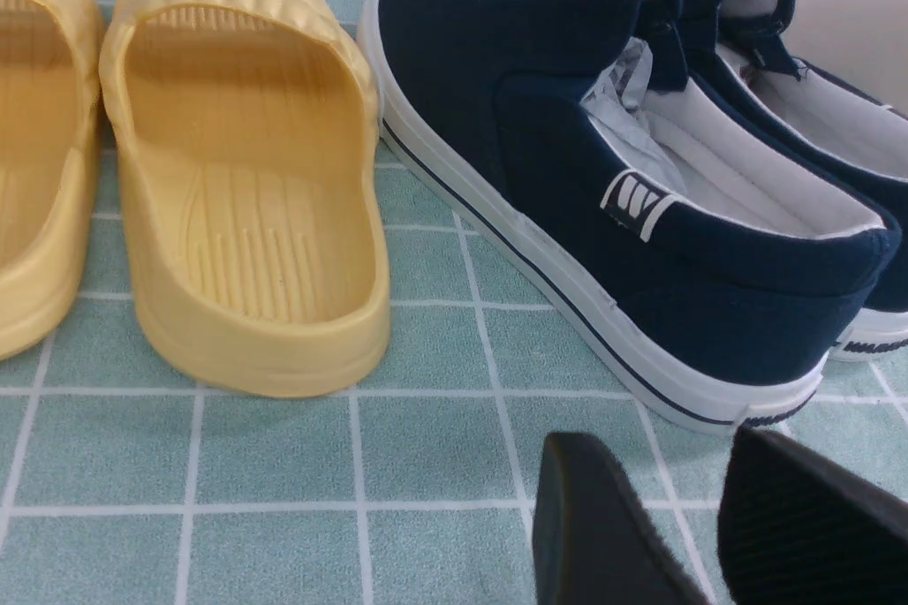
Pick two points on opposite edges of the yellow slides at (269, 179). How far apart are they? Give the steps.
Physical span ≈ 8.8 cm
Edge pixels: (120, 190), (373, 172)
Apparent span = √((373 − 120)² + (190 − 172)²) = 254 px
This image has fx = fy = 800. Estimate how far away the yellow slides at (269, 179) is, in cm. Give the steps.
Distance from the camera = focal length × physical span ÷ apparent span = 800 × 8.8 ÷ 254 = 27.7 cm
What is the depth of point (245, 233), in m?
0.276
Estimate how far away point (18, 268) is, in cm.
22.5
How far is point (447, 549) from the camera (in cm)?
21.7
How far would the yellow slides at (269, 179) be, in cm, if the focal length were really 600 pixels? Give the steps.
Distance from the camera = focal length × physical span ÷ apparent span = 600 × 8.8 ÷ 254 = 20.8 cm
